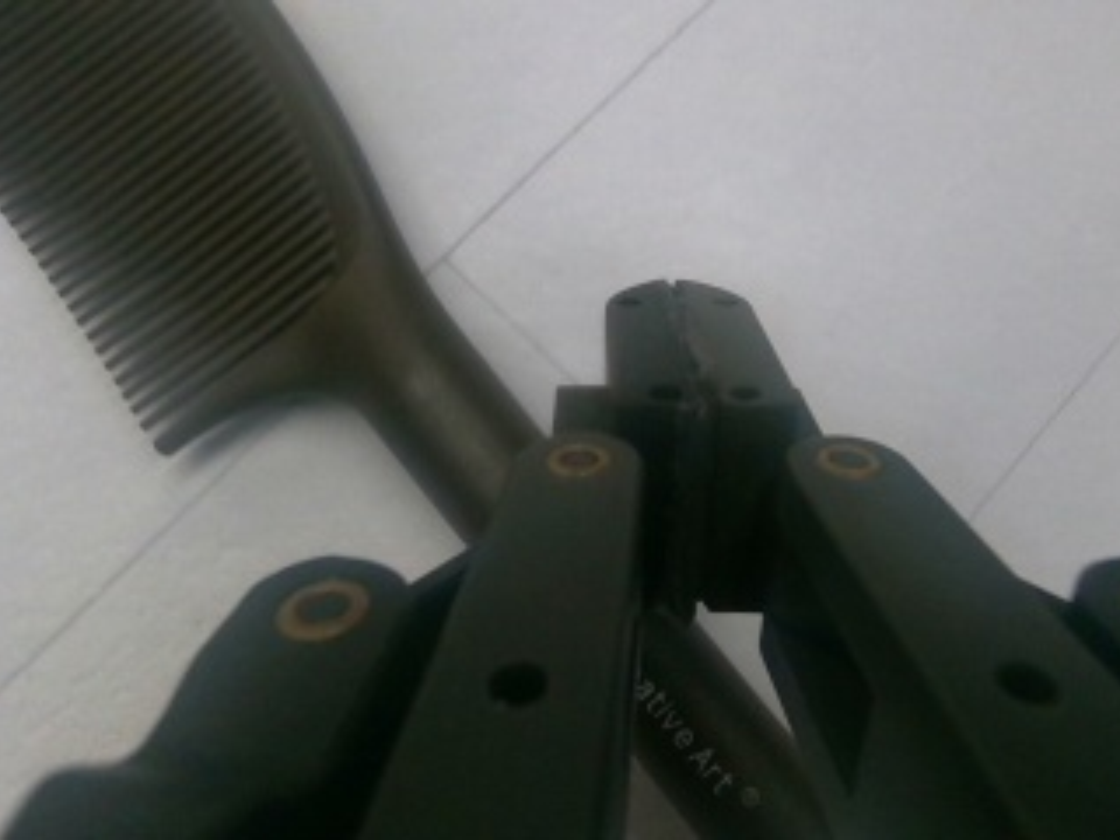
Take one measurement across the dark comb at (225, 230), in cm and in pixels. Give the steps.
Actual size ~ 5.0 cm
Edges: (84, 331), (349, 142)
Size in pixels = sqrt((349 - 84)**2 + (331 - 142)**2) = 325 px
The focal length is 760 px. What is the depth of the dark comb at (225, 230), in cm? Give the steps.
Distance from the camera = focal length * actual size / size in pixels = 760 * 5.0 / 325 = 11.7 cm
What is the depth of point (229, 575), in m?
0.113
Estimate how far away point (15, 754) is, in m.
0.108
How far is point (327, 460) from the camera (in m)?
0.117
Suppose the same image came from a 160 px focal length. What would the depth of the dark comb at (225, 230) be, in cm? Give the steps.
Distance from the camera = focal length * actual size / size in pixels = 160 * 5.0 / 325 = 2.5 cm
